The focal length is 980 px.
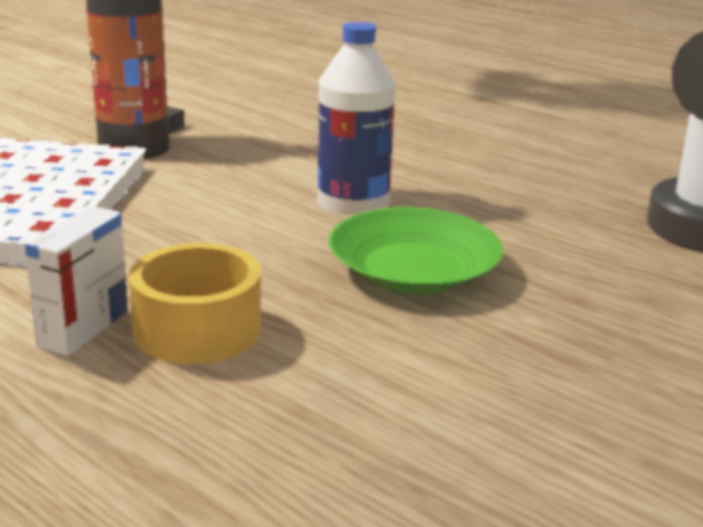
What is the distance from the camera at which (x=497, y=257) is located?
0.783m

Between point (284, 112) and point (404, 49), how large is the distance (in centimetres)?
35.1

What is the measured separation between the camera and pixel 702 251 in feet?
2.816

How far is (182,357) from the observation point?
672 millimetres

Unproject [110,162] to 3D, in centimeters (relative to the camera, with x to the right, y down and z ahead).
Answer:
(-23.5, -9.9, 94.8)

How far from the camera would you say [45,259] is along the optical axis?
0.648 metres

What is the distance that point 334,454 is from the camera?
0.593m

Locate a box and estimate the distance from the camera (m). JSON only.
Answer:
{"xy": [78, 278], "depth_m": 0.668}

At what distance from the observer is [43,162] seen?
94.3cm

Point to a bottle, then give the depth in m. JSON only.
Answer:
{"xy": [355, 126], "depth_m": 0.867}

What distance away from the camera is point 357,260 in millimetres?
806

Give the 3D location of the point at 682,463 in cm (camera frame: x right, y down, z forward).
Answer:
(19.8, 12.0, 59.7)

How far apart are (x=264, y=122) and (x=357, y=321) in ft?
1.517

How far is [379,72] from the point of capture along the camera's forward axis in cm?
86.2
